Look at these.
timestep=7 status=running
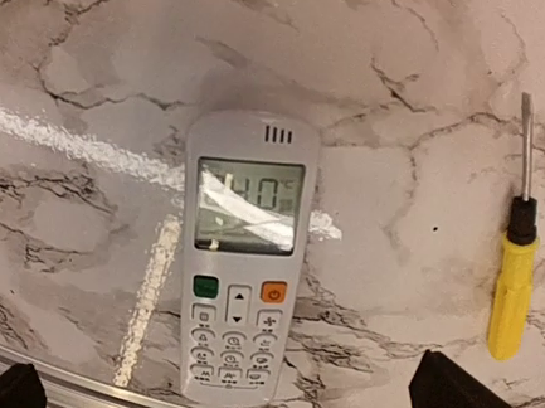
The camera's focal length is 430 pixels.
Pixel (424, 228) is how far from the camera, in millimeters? Pixel (424, 228) is at a depth of 186 mm.
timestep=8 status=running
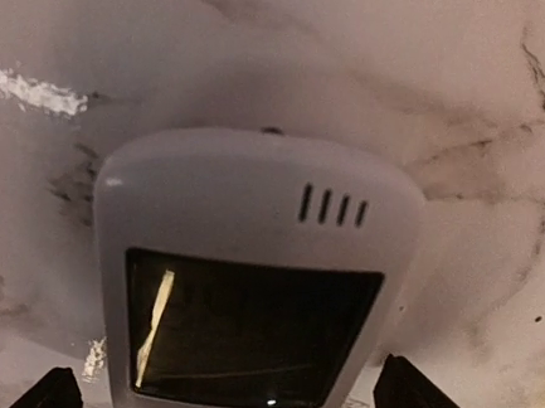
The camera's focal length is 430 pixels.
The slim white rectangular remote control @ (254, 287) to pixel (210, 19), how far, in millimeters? A string stretched from the slim white rectangular remote control @ (254, 287) to pixel (210, 19) would measure 39 mm.
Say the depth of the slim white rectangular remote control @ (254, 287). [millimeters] Along the camera's viewing axis, the slim white rectangular remote control @ (254, 287) is 59 mm out.
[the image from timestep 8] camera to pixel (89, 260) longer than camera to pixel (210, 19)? yes
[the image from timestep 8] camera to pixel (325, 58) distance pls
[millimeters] From where the picture was taken, pixel (325, 58) is about 64 mm away.
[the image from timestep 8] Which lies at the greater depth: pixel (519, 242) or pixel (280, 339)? Of pixel (519, 242) and pixel (280, 339), the one sitting further away is pixel (519, 242).
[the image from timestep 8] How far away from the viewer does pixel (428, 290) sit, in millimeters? From where the picture was taken, pixel (428, 290) is about 93 mm away.
